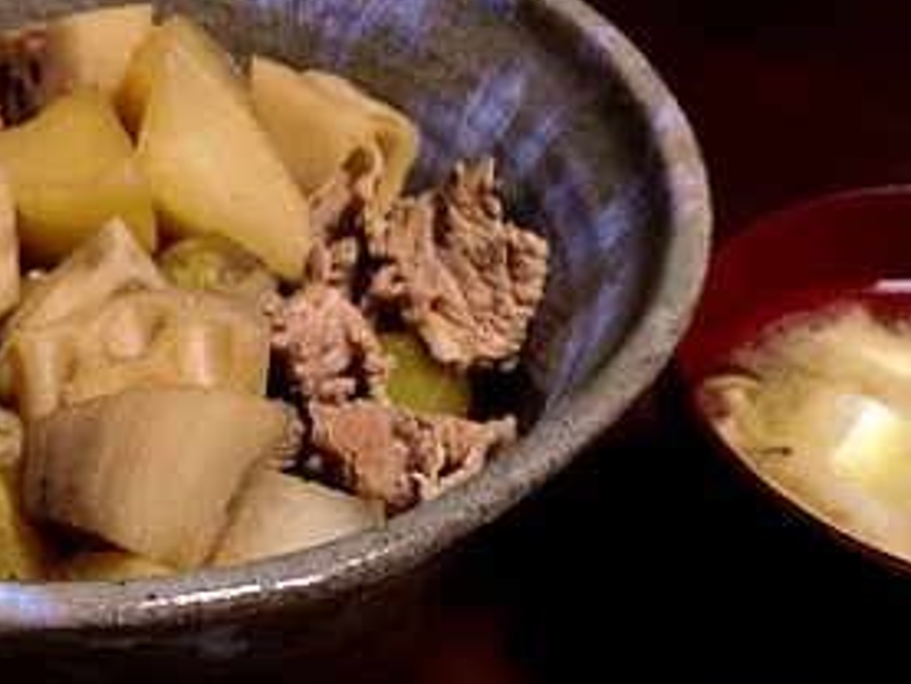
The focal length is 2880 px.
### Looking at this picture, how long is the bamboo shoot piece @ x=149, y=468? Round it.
Estimated 4 centimeters.

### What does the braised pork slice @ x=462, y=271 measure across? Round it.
Around 3 centimeters across.

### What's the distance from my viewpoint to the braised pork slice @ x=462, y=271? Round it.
Roughly 47 centimeters.

